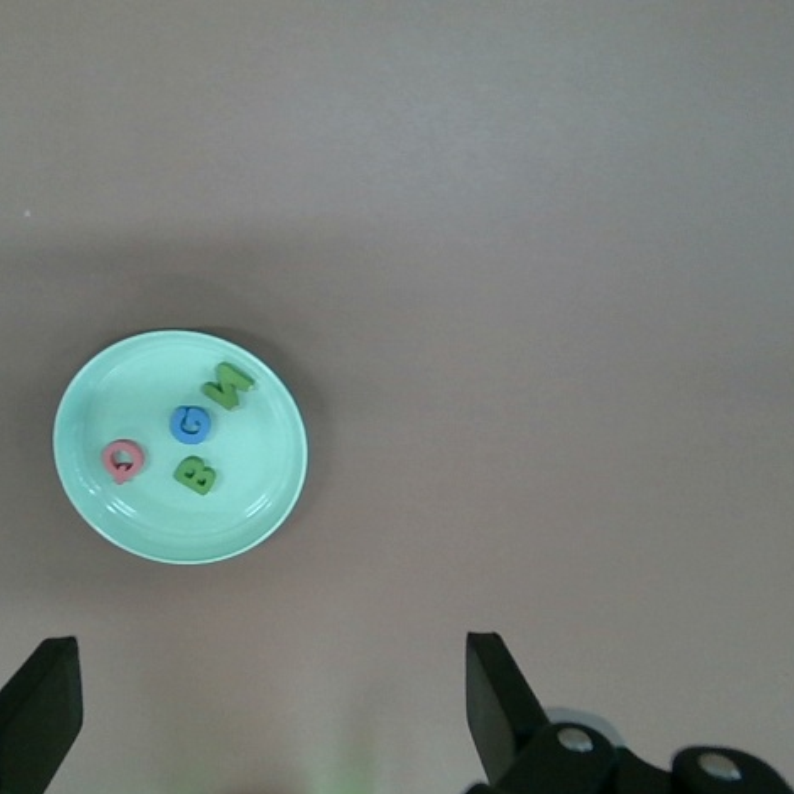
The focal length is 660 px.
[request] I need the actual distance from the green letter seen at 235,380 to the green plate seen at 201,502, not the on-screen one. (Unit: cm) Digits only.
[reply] 11.3
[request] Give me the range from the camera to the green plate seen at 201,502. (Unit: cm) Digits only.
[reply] 55.2
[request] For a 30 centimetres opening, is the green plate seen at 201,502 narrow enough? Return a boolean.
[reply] true
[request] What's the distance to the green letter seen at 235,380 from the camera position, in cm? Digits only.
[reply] 51.3
